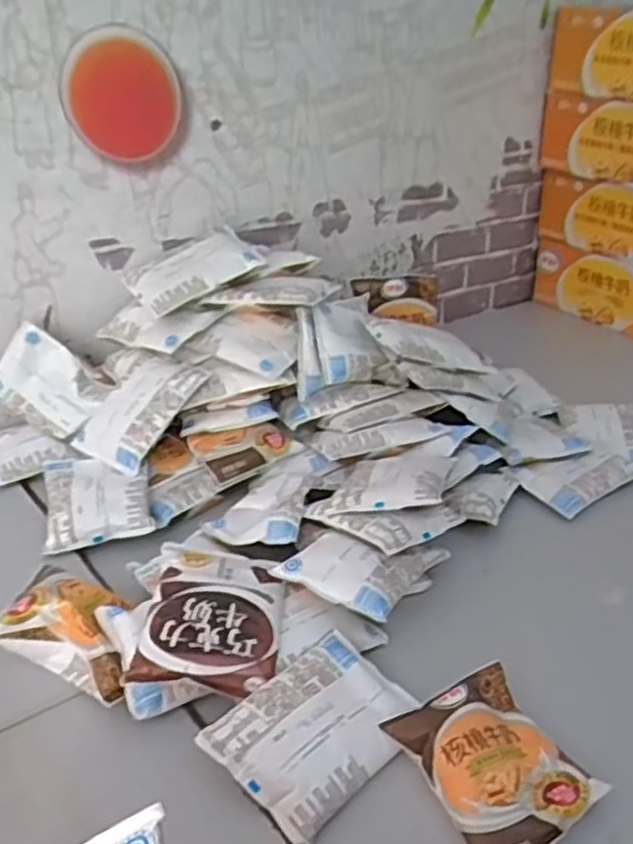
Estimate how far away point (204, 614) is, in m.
0.55
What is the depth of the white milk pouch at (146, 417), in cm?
75.8
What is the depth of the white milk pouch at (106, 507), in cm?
72.1
